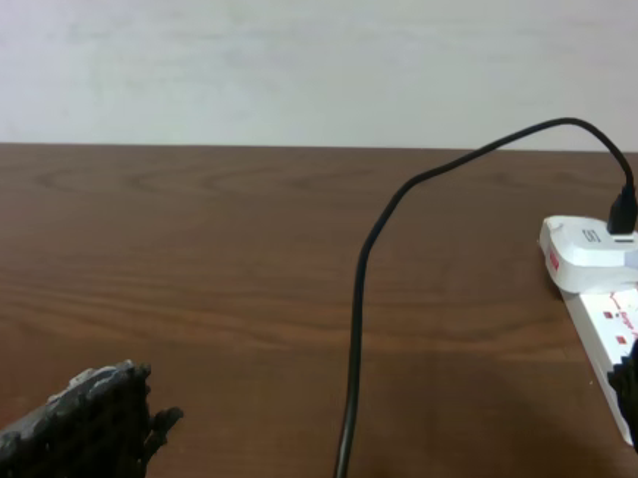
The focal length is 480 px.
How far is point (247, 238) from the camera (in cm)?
44.6
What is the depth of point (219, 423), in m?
0.278
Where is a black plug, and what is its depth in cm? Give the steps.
Pixel: (624, 216)
Opposite edges: (619, 234), (630, 185)
Apparent size = sqrt((630 - 619)^2 + (234 - 185)^2) = 50 px
True size: about 3.5 cm
Depth = focal length * true size / apparent size = 480 * 3.5 / 50 = 33.6 cm
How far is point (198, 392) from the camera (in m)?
0.297
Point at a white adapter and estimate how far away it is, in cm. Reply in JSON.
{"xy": [600, 263], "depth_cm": 31.7}
